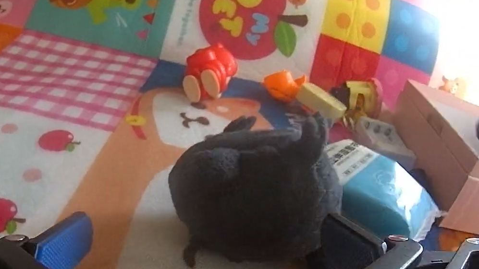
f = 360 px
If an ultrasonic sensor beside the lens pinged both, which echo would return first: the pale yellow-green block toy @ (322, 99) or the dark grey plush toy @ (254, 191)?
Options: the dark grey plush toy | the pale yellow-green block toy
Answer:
the dark grey plush toy
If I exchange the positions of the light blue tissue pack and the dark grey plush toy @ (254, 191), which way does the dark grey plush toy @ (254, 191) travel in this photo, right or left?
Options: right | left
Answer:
right
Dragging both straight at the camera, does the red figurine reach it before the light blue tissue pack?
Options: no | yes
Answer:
no
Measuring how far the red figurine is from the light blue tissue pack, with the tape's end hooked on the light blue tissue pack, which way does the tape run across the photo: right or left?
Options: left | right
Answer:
left
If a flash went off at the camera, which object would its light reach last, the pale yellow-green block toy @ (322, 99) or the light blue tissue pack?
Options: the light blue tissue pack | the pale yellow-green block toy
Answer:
the pale yellow-green block toy
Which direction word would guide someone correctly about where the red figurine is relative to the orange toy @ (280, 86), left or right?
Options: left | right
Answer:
left
